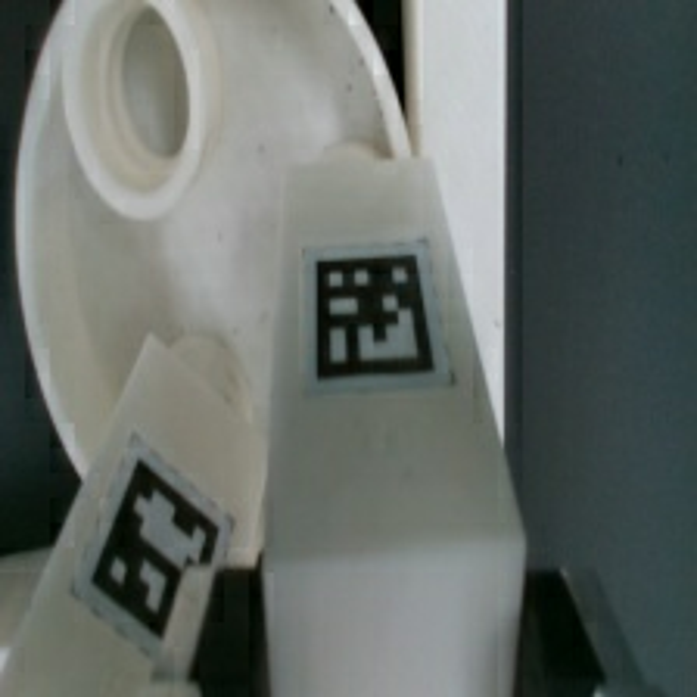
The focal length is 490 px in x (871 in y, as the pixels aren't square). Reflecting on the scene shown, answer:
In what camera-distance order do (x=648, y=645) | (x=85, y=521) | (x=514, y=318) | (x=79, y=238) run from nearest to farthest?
(x=85, y=521) → (x=79, y=238) → (x=514, y=318) → (x=648, y=645)

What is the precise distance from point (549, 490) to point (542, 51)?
8.4cm

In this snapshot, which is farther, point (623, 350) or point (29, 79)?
point (623, 350)

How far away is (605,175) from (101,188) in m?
0.14

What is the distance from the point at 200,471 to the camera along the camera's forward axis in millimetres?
123

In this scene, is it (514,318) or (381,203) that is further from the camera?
(514,318)

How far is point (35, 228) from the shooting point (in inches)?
5.03

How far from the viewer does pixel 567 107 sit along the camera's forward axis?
14.8 cm

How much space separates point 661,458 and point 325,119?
0.14 meters

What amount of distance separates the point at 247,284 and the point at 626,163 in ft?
0.39

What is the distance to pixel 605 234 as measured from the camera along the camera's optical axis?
157 millimetres

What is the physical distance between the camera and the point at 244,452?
135 mm

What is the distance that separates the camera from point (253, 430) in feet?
0.46

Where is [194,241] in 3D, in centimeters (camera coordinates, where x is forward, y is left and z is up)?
(14.5, 4.7, 1.7)

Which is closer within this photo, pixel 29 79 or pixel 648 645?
pixel 29 79

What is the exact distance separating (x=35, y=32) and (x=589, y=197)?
0.544 ft

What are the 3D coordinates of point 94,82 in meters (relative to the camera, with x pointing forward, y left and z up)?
(0.124, 0.065, 0.037)

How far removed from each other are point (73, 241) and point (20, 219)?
1.5 cm

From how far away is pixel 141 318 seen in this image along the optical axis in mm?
148

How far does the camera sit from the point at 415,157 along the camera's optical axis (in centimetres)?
12.1

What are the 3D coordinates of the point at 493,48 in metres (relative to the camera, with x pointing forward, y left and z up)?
(0.115, -0.033, 0.039)

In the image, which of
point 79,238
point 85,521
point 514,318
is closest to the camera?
point 85,521

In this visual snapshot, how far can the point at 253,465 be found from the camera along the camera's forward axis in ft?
0.45
